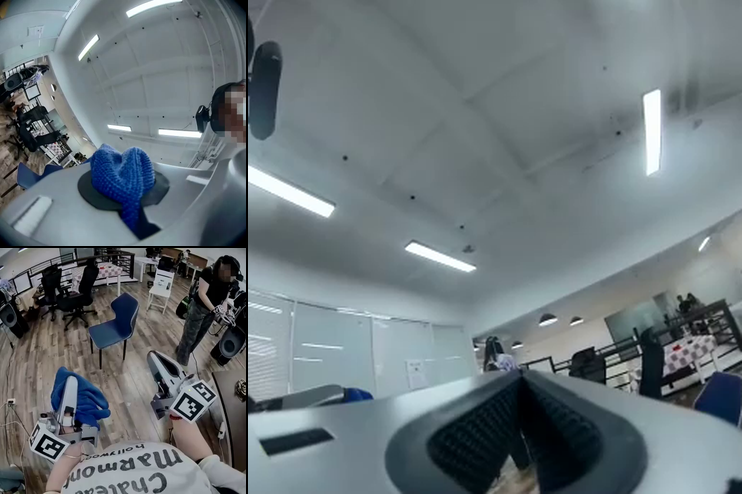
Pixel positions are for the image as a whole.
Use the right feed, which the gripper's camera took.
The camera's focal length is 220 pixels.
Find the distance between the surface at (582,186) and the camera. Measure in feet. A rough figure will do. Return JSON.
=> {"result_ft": 12}
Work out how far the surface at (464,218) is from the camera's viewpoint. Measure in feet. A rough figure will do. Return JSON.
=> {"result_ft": 12}
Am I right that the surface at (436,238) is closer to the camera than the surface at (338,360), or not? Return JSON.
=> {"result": false}
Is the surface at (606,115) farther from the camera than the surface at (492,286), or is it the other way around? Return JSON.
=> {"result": "surface at (492,286)"}
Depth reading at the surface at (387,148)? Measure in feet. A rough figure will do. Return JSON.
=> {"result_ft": 8}
